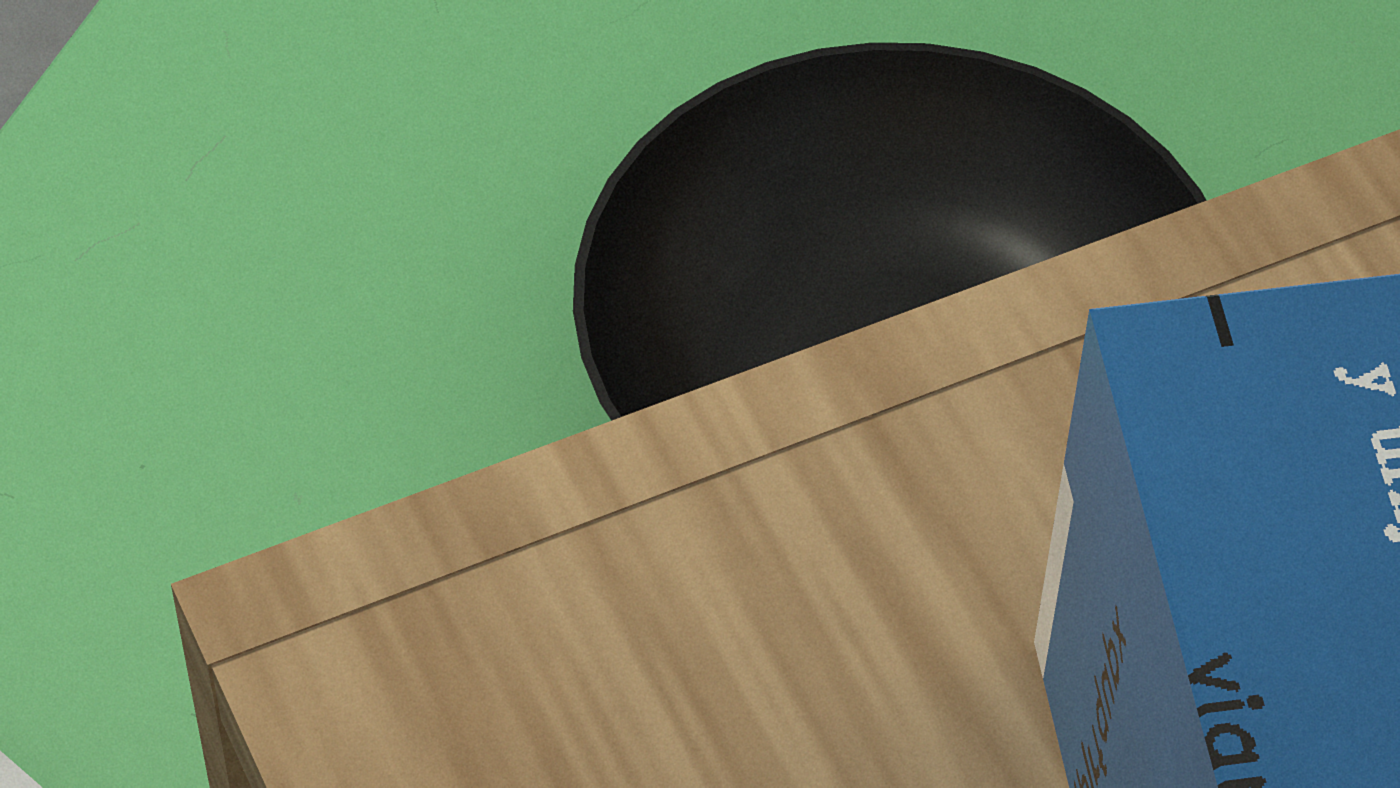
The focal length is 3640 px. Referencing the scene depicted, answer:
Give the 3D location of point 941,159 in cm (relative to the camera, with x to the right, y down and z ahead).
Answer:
(7.1, -6.9, 107.0)

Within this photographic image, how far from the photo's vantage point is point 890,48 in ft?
3.480

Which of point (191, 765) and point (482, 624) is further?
point (191, 765)

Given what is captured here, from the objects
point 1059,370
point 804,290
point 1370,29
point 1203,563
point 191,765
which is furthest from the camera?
point 1370,29

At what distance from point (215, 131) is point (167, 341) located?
0.260 feet

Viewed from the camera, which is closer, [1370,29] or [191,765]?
[191,765]

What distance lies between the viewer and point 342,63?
1.110 metres

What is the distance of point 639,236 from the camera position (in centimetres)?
103.9

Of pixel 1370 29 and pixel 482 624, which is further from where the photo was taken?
pixel 1370 29

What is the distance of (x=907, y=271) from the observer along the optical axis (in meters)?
1.061

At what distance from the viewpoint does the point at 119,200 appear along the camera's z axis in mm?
1078

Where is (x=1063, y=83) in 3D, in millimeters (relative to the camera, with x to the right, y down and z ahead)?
(105, -90, 1054)

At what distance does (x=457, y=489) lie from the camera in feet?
1.701

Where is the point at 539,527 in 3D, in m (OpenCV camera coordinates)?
(-0.023, 0.019, 0.515)

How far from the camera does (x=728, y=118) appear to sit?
1056mm

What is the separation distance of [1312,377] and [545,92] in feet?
2.247

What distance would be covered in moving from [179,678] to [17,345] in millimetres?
125

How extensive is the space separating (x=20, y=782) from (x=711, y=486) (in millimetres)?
469

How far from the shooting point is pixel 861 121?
106.9 centimetres

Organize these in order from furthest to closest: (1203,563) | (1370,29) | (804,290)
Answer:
(1370,29) → (804,290) → (1203,563)

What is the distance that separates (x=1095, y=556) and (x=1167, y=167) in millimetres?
593

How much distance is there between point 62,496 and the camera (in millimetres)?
1015

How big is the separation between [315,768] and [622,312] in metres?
0.539
